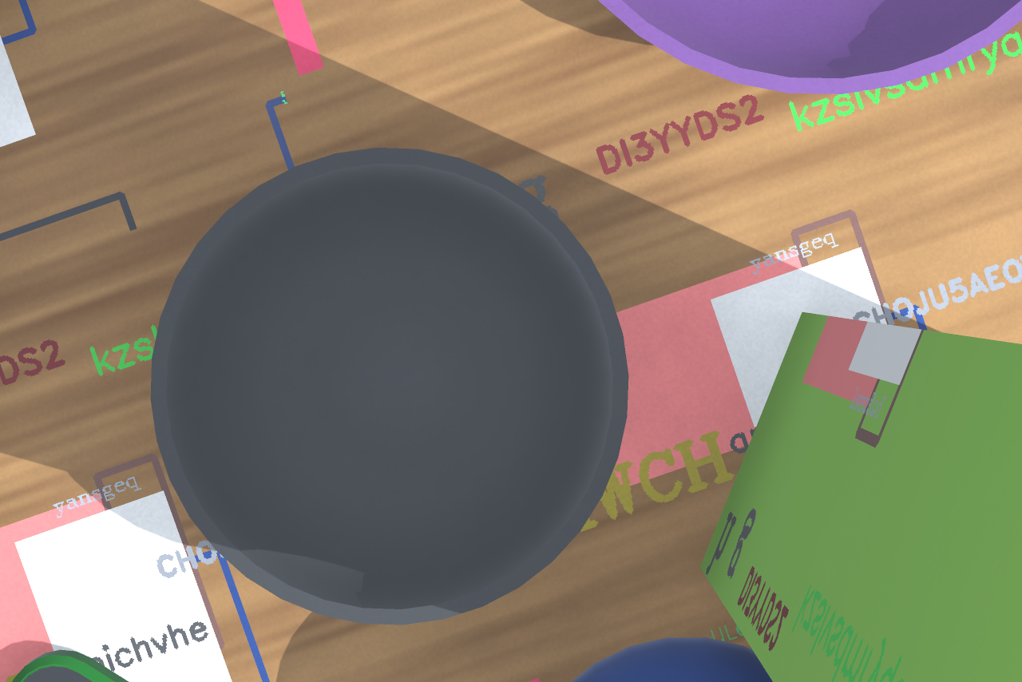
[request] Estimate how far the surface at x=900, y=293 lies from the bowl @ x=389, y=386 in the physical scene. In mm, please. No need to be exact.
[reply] 107
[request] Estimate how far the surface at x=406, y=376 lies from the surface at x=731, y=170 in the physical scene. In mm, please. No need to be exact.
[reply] 79
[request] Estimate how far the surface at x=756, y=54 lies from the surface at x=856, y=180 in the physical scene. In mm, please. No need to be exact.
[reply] 39
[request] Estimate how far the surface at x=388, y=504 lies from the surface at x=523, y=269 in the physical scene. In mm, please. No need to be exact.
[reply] 56
